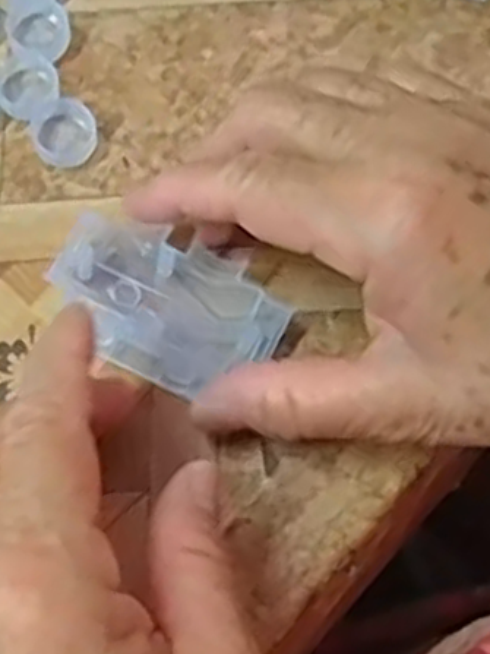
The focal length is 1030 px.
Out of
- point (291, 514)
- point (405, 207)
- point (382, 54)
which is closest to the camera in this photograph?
point (405, 207)

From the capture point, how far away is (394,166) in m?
0.260

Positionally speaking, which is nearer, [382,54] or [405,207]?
[405,207]

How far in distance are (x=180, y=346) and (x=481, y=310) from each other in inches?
3.63

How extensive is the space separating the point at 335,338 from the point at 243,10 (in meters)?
0.117

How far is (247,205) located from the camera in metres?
0.275

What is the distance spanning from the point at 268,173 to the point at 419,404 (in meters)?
0.071

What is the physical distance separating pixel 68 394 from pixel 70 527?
0.037 metres

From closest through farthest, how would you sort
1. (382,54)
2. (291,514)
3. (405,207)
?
(405,207)
(291,514)
(382,54)

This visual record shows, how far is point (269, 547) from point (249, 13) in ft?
0.578

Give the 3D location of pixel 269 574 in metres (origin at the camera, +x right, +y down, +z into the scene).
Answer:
(0.007, 0.070, 0.290)

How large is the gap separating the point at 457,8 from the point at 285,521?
182 mm

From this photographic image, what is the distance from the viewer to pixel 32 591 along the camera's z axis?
0.650 ft

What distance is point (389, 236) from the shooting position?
25.3 cm

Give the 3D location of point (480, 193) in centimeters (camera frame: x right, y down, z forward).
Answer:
(5.6, -3.1, 26.0)

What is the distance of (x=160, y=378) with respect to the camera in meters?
0.301

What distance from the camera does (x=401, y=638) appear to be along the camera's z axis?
0.413 metres

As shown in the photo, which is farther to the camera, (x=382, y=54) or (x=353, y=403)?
(x=382, y=54)

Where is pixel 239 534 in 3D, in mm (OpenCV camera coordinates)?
(-2, 60, 293)

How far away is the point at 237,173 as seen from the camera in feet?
0.906

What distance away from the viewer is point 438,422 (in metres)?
0.270

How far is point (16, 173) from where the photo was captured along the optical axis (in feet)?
1.066
